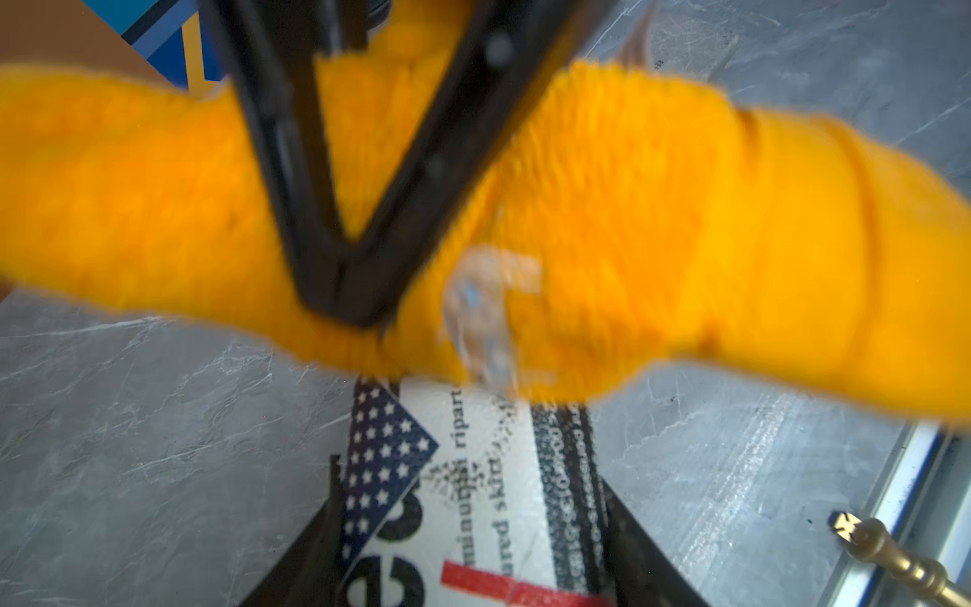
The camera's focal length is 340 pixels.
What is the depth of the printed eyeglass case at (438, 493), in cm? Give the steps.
Real size ~ 5.5 cm
Edges: (345, 493), (603, 493)
Size in pixels = 603 - 345 = 258 px
Distance from the camera = focal length * real size / size in pixels = 340 * 5.5 / 258 = 7.2 cm
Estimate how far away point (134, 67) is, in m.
0.389
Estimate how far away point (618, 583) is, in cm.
6.9
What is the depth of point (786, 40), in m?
0.283
